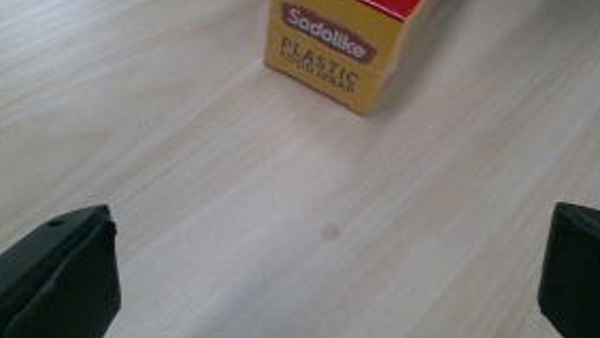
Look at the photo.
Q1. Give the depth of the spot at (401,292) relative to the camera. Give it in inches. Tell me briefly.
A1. I'd say 6.3 in.

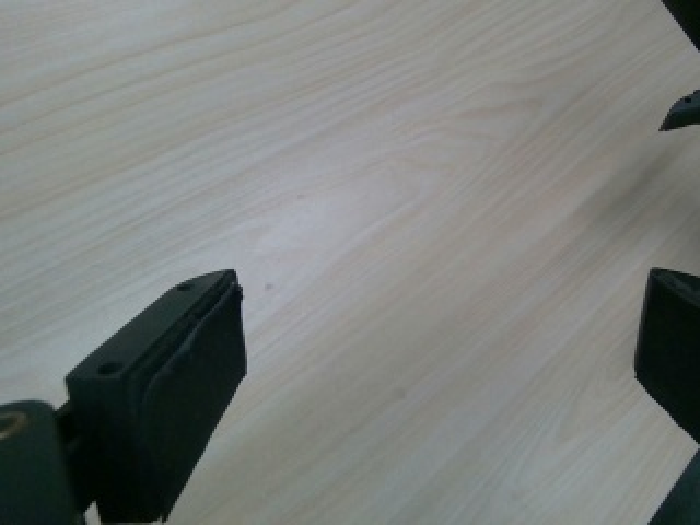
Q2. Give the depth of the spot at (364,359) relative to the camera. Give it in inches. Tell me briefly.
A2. I'd say 9.5 in.

